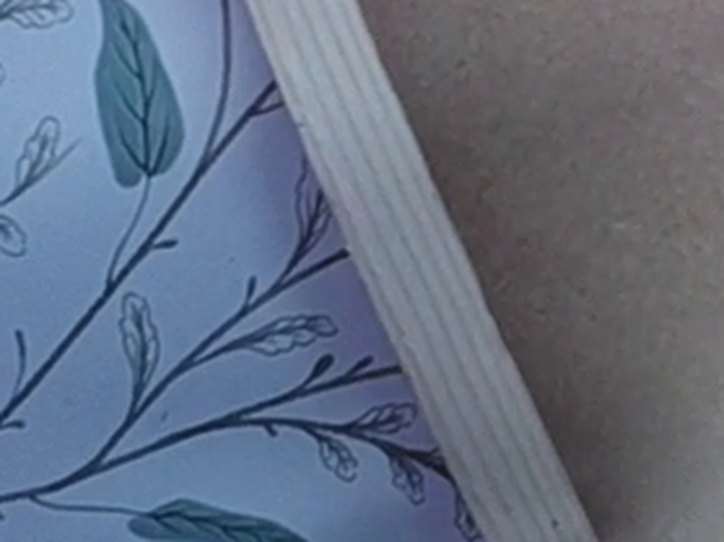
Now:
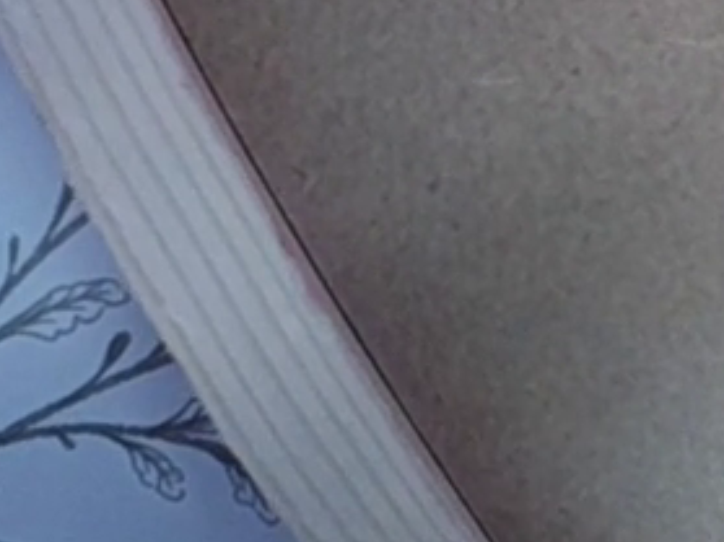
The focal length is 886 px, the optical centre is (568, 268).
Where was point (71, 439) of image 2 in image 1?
[274, 429]
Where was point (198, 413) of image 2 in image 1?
[378, 418]
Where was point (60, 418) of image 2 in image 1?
[269, 413]
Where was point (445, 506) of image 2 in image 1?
[567, 485]
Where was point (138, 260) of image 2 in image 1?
[392, 305]
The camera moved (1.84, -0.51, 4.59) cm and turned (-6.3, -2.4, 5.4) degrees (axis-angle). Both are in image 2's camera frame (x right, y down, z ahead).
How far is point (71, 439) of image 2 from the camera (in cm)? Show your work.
Match in image 1: (274, 429)
Lens distortion: too large to triangulate
Estimated depth ≈ 8.8 cm
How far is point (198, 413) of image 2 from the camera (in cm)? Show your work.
Match in image 1: (378, 418)
Lens distortion: too large to triangulate
Estimated depth ≈ 9.1 cm
